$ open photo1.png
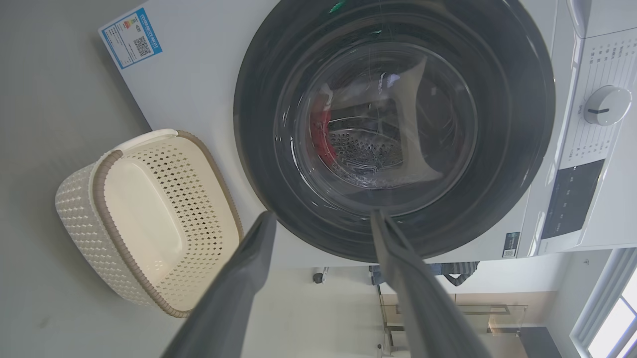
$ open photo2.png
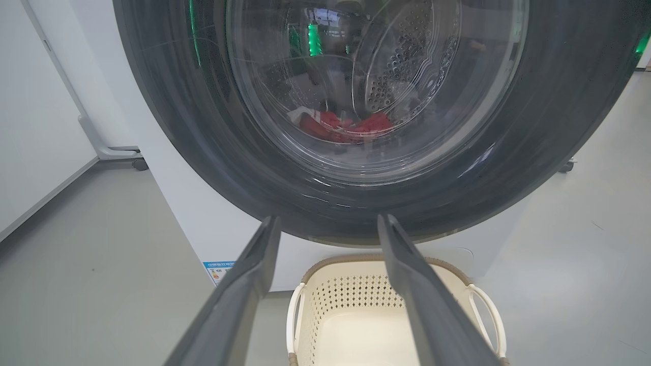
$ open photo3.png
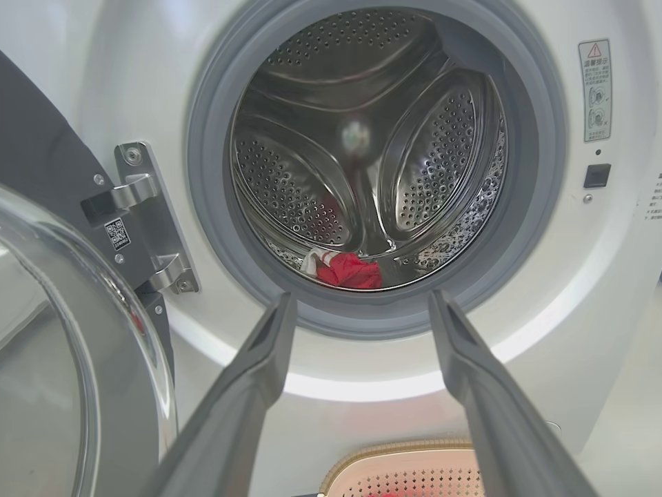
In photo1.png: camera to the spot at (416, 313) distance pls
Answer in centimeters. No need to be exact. 6 centimeters
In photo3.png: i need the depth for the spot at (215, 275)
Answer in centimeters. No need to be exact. 32 centimeters
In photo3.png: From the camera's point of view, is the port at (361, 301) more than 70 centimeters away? No
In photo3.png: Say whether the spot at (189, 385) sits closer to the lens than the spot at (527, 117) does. No
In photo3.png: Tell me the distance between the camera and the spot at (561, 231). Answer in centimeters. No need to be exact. 30 centimeters
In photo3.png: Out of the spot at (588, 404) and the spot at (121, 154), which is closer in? The spot at (121, 154)
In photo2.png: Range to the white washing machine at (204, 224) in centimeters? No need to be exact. 38 centimeters
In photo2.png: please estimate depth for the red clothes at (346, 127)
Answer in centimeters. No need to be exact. 39 centimeters
